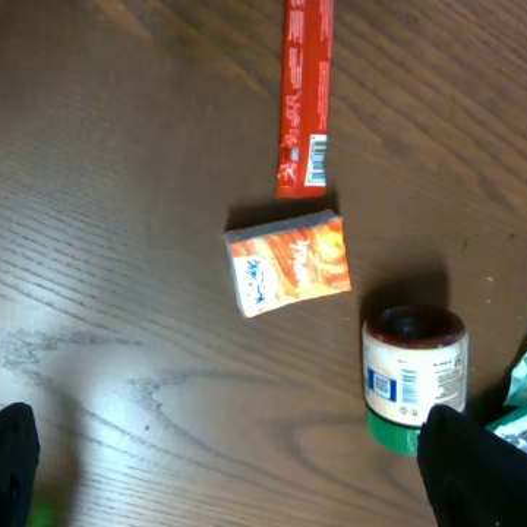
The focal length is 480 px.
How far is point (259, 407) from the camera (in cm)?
35.8
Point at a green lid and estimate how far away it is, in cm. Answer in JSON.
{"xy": [394, 436], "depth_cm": 32.1}
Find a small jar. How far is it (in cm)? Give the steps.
Location: (415, 337)
Edge pixels: (415, 306), (415, 454)
Size in pixels = 454 - 306 = 148 px
Physical size ≈ 9.9 cm
Distance from the camera = focal length × physical size / size in pixels = 480 × 9.9 / 148 = 32.1 cm
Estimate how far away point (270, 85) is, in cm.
29.4
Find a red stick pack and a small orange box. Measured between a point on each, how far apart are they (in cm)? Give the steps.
Red stick pack: at (294, 180), depth ≈ 30.4 cm
Small orange box: at (287, 255), depth ≈ 29.3 cm
Gap in the image plane ≈ 4.8 cm
Depth gap = 30.4 - 29.3 = 1.1 cm
Distance = √(gap in the image plane² + depth gap²) = √(4.8² + 1.1²) = 4.9 cm
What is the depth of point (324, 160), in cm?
30.5
